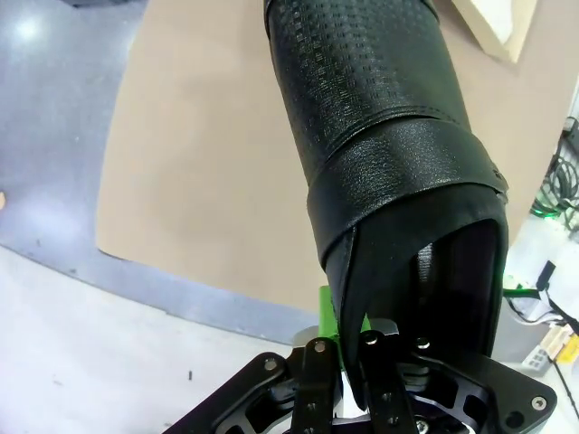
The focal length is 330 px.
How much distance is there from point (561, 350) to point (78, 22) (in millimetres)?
3366

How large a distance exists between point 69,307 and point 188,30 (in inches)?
69.46

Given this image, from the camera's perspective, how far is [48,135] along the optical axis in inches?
45.67

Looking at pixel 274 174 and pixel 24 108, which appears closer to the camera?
pixel 274 174

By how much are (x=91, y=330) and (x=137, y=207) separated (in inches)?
64.01

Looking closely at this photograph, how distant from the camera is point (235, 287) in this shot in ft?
1.433

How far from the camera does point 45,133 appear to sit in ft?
3.792

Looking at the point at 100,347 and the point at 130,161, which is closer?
the point at 130,161

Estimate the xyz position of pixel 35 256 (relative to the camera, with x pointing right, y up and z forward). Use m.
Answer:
(-1.390, -0.184, 1.389)

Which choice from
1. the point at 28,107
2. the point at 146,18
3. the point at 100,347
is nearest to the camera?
the point at 146,18

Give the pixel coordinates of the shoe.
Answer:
[389,136]

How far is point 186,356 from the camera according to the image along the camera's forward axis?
166.4 cm

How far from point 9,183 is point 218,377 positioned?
1.594 m

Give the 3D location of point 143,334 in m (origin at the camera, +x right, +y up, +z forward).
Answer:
(-0.806, -0.610, 1.585)

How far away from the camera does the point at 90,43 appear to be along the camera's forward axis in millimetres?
1033

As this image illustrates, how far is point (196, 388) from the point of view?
69.72 inches

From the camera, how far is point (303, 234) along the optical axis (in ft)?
1.358

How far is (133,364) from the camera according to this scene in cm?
166.8
